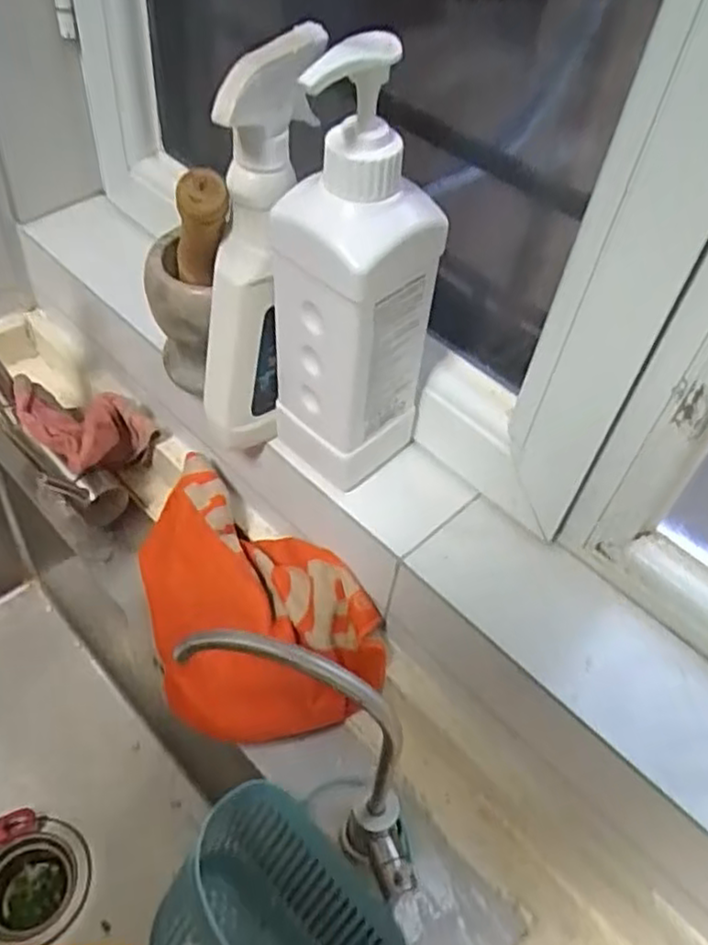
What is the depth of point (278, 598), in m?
0.514
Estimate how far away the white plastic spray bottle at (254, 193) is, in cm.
45.7
